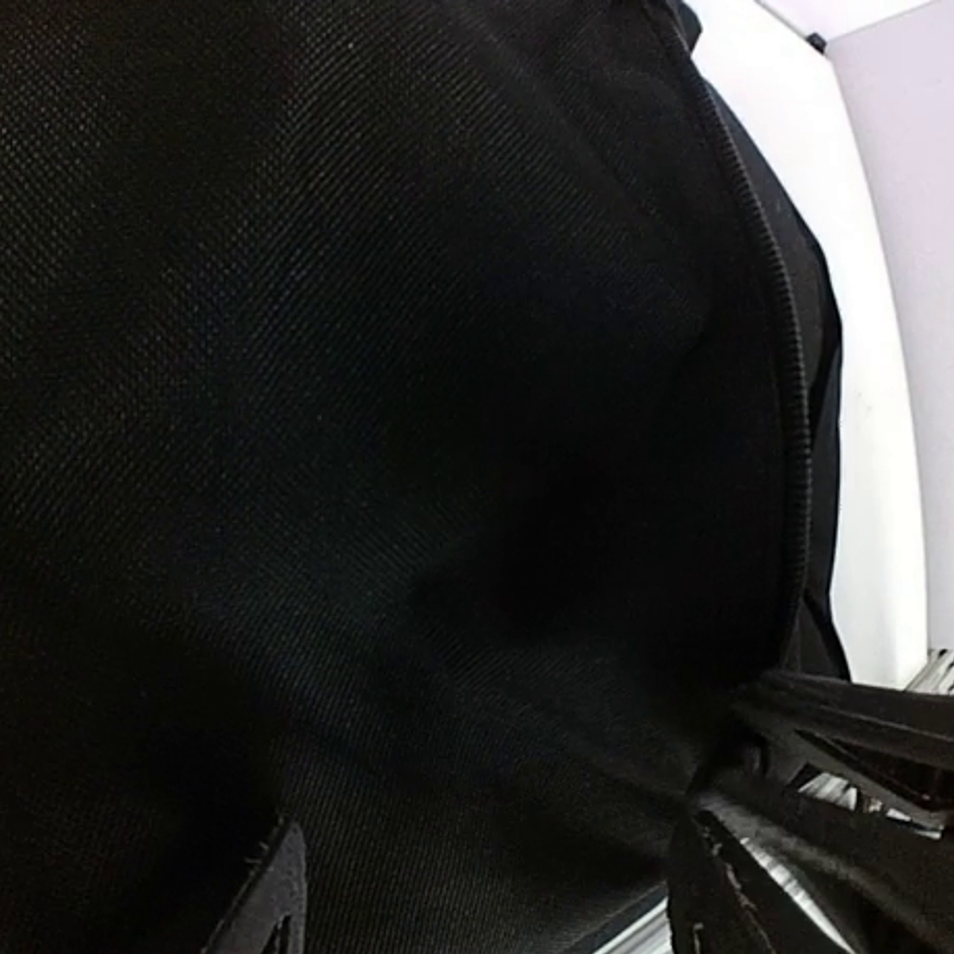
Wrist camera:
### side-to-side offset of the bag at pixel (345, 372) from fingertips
Left by 21 millimeters

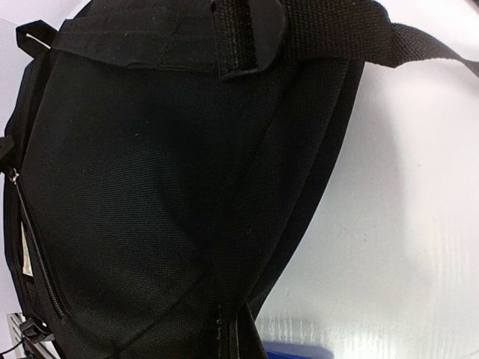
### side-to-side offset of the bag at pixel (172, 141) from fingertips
Left by 40 millimeters

